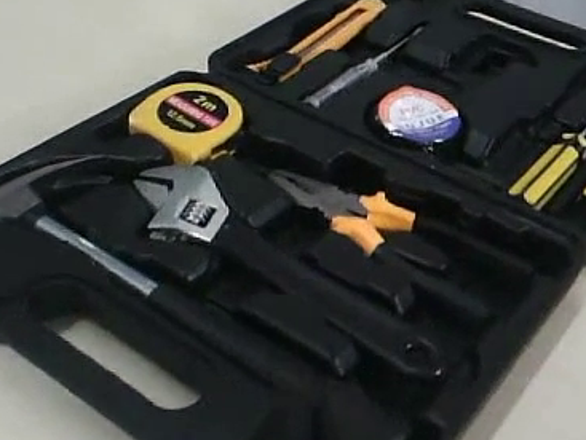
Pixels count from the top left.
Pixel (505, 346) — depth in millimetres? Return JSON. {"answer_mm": 341}
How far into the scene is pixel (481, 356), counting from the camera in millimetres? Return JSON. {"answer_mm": 334}
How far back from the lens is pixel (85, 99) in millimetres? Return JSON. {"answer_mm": 517}
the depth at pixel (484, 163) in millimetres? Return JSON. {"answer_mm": 465}
